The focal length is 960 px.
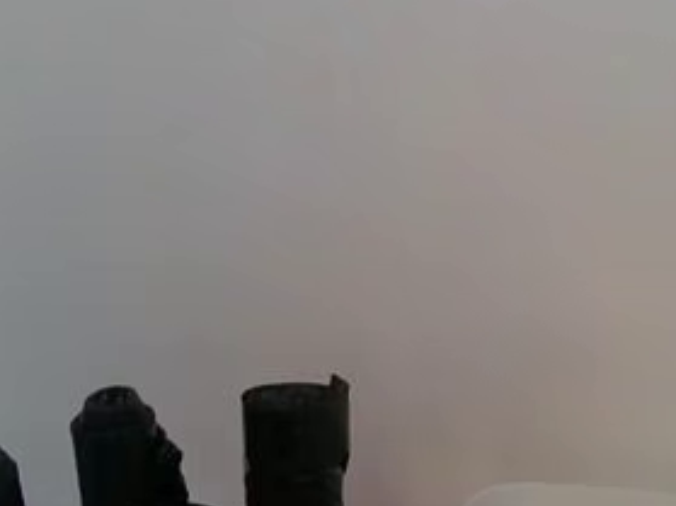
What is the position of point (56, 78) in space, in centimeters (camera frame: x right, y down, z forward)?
(-16.0, -9.8, 58.6)

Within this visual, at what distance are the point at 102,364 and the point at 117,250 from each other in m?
0.077

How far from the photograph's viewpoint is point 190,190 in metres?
0.568

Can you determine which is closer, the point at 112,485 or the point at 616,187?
the point at 112,485

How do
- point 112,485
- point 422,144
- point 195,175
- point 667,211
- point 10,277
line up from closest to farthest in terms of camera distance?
point 112,485 → point 667,211 → point 422,144 → point 195,175 → point 10,277

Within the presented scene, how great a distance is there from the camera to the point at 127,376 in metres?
0.614

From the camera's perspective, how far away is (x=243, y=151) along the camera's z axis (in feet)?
1.804

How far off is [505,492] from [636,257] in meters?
0.138

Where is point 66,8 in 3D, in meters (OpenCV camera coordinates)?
(-0.150, -0.135, 0.574)

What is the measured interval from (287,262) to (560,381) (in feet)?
0.553

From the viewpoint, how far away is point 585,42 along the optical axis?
1.530 ft

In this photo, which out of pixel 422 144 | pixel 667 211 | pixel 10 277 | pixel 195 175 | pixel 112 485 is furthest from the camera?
pixel 10 277

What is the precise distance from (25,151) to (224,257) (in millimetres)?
141

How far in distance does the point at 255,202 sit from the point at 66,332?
16.4 cm

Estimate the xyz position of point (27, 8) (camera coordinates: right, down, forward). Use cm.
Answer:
(-17.4, -13.7, 58.4)

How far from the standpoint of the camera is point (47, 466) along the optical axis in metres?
0.657

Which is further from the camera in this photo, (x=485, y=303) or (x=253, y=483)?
(x=485, y=303)

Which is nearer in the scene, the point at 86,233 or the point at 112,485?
the point at 112,485

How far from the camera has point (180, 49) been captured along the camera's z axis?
552 mm

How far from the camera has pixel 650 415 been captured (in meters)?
0.490

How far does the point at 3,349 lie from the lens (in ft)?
2.121

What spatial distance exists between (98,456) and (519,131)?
25.6cm

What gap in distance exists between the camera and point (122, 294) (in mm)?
602
